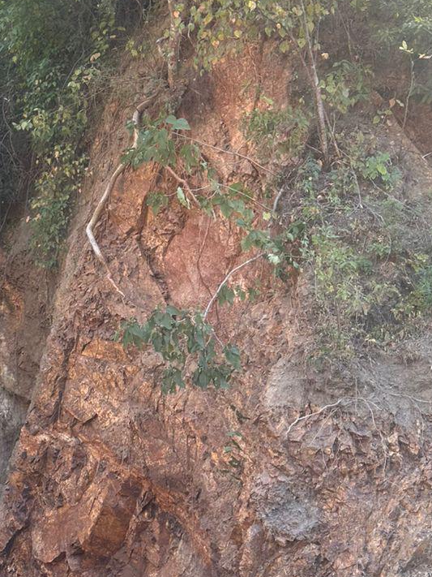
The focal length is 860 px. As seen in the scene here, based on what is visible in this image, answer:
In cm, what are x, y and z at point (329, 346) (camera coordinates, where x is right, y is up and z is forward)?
(72, -38, 574)

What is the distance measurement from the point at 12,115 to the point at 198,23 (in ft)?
10.8

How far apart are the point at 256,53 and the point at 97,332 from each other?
2.65 metres

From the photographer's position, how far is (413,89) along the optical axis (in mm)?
7228

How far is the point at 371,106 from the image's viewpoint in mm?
7191

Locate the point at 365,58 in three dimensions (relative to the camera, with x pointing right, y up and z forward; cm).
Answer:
(120, 188, 736)

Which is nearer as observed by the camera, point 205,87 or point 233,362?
point 233,362

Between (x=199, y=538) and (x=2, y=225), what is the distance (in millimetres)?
4760

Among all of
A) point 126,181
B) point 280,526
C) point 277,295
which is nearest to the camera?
point 280,526

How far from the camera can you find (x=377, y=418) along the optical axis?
5.48 metres

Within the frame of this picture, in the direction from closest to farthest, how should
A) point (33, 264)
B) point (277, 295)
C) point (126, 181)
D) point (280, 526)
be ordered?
point (280, 526) < point (277, 295) < point (126, 181) < point (33, 264)

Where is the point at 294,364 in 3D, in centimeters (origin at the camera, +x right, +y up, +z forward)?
(51, -51, 584)

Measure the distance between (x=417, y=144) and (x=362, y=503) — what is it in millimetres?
3227

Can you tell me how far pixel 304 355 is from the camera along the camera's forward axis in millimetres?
5835

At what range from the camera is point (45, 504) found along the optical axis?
7362 millimetres

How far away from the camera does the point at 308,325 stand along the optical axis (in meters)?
5.93

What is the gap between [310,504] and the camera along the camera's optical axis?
5352 millimetres

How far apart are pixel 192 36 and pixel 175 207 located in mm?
1536

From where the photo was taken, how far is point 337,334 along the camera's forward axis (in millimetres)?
5726

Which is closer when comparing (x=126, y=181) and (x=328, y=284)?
(x=328, y=284)

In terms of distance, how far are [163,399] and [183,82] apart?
274cm

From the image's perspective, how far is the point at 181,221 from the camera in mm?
7186

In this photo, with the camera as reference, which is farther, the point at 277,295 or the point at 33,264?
the point at 33,264
